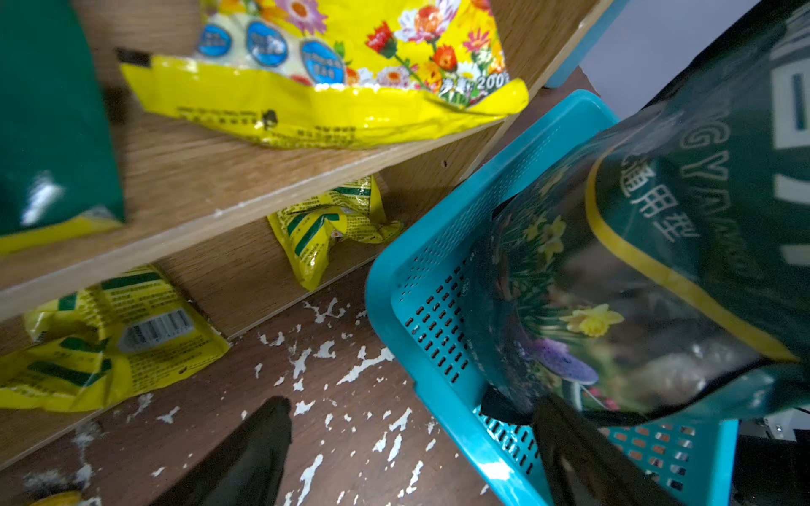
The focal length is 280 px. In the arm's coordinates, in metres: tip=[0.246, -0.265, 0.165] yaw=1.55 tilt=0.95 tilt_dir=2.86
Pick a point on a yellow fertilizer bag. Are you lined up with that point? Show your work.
Yellow fertilizer bag: at (302, 72)
Going straight down, the gripper lands at: (342, 399)
Error right in the picture ≈ -0.046 m
Error up in the picture ≈ 0.076 m
Picture right, in the arm's axes = (cos(yaw), sin(yaw)) = (cos(1.55), sin(1.55)) = (0.021, 1.000)
Picture up, in the arm's axes = (-sin(yaw), cos(yaw)) = (-1.000, 0.021)
Move = error right × picture right + error up × picture up = -0.046 × (0.021, 1.000) + 0.076 × (-1.000, 0.021) = (-0.077, -0.044) m
Goal = tip + move = (0.246, -0.265) + (-0.077, -0.044) = (0.169, -0.309) m
Distance to move = √((-0.077)² + (-0.044)²) = 0.089 m
Lined up (within 0.02 m)? 0.089 ≥ 0.02, so no
